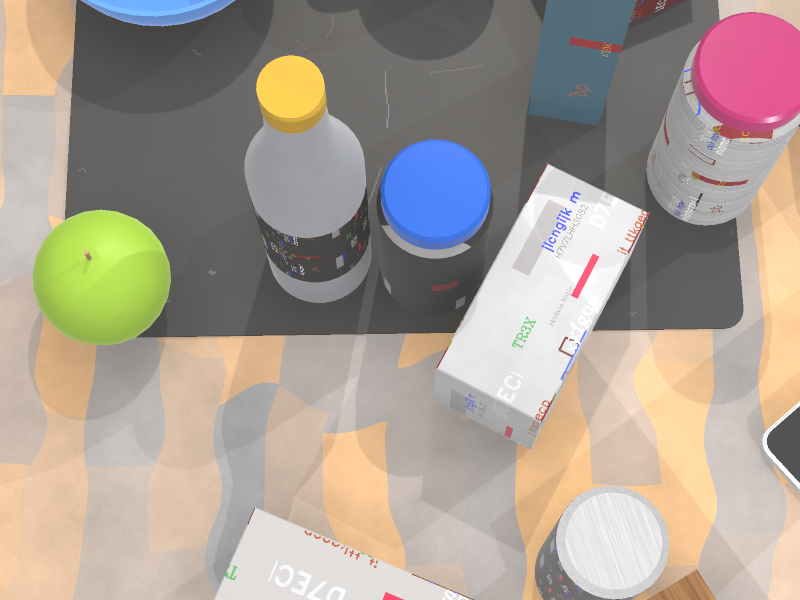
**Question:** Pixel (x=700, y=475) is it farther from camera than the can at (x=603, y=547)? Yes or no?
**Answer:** yes

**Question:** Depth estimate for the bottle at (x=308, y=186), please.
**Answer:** Close to 72.1 centimetres.

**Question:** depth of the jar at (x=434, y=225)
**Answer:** Looks like 75.2 centimetres.

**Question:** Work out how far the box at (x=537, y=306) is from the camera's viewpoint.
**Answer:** Looks like 79.6 centimetres.

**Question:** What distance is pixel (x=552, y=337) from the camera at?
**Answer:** I'd estimate 79.1 centimetres.

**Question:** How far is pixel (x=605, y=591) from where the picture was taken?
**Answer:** Roughly 69.7 centimetres.

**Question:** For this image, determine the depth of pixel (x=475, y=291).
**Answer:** Pixel (x=475, y=291) sits about 86.6 centimetres away.

